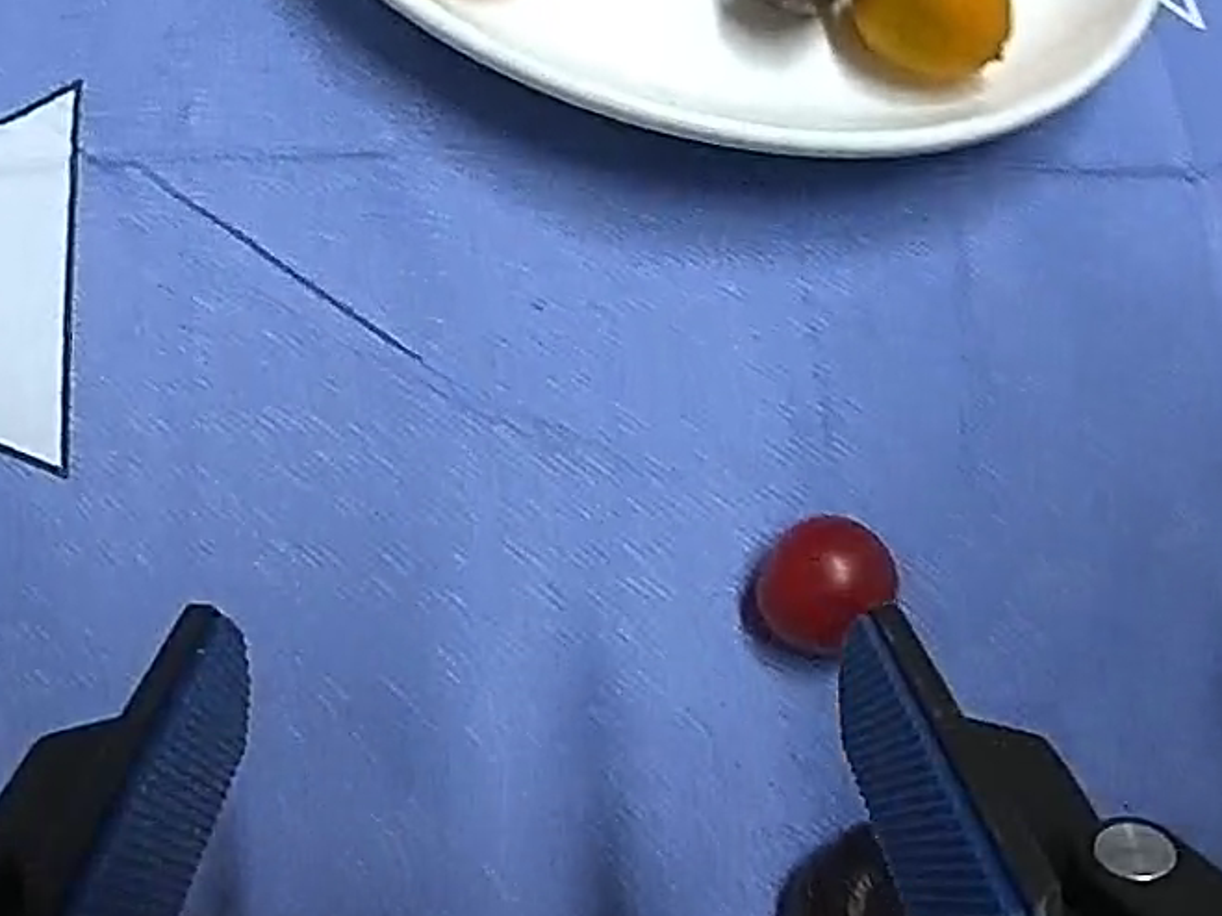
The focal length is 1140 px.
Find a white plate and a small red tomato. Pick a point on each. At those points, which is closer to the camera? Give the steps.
White plate: pixel (629, 21), depth ≈ 26.0 cm
Small red tomato: pixel (824, 573), depth ≈ 20.9 cm
Compare the depths: 20.9 < 26.0
Answer: small red tomato
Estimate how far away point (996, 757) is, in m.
0.088
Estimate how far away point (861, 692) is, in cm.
11.2
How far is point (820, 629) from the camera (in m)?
0.210
